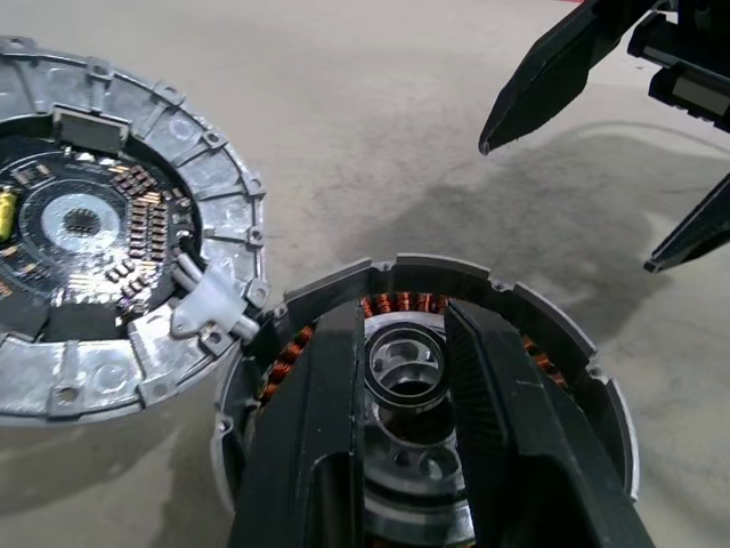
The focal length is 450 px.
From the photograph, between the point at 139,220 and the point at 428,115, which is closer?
the point at 139,220

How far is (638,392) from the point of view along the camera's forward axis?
136 millimetres

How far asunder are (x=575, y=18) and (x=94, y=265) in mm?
168

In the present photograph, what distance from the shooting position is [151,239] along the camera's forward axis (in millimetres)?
125

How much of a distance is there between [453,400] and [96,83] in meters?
0.131

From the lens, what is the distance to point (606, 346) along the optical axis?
0.490ft

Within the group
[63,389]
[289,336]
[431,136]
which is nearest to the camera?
[63,389]

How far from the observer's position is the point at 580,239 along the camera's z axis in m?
0.187

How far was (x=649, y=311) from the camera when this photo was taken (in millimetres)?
161

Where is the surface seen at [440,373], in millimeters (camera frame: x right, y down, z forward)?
(18, 23, 105)

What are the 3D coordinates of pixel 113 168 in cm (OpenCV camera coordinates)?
(-7.2, -3.1, 12.8)

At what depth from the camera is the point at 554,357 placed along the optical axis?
121 millimetres

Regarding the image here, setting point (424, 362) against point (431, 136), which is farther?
point (431, 136)

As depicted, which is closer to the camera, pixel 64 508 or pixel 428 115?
pixel 64 508

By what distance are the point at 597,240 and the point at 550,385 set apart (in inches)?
5.54

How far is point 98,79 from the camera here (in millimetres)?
129

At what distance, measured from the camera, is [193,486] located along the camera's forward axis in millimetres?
113

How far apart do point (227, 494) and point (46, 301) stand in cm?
6.3

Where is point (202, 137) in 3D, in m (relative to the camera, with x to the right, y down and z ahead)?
(-0.051, -0.043, 0.140)

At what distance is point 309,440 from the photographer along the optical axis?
60mm

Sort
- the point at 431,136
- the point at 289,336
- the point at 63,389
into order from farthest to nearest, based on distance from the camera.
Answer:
the point at 431,136
the point at 289,336
the point at 63,389

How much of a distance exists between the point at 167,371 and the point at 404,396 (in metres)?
0.058
